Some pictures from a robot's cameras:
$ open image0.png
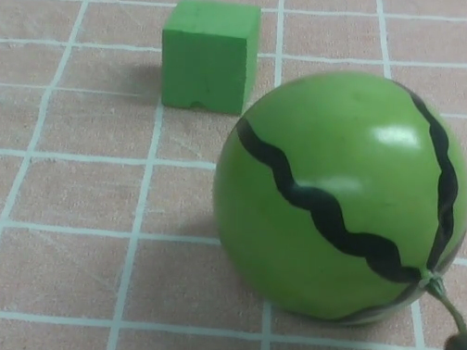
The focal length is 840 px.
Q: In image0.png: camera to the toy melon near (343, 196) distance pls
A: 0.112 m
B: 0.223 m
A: B
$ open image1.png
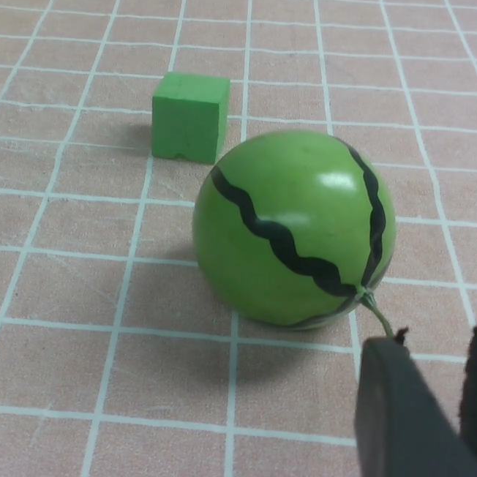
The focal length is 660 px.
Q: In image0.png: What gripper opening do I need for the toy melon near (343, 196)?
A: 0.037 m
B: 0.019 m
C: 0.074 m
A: C
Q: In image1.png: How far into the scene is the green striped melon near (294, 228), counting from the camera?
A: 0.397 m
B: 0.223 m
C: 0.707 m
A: B
